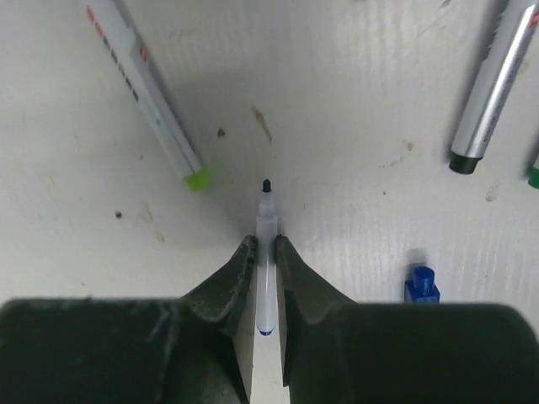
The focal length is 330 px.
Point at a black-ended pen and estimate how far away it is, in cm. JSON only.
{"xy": [519, 17], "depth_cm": 9.4}
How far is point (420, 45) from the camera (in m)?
0.107
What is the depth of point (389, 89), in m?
0.115
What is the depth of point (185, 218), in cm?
14.7
